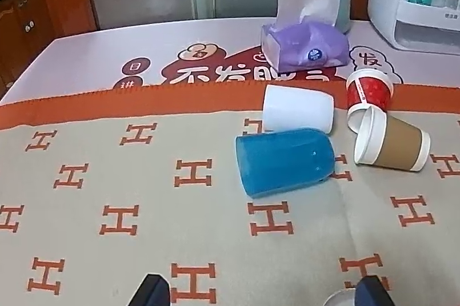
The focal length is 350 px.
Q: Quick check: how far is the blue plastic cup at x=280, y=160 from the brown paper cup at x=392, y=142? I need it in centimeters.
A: 14.3 cm
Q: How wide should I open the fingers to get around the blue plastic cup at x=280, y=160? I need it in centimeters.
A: 6.8 cm
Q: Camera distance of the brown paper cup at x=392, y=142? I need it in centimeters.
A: 41.2 cm
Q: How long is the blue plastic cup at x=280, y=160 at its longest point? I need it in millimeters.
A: 112 mm
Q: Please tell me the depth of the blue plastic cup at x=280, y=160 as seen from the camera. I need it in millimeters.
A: 391 mm
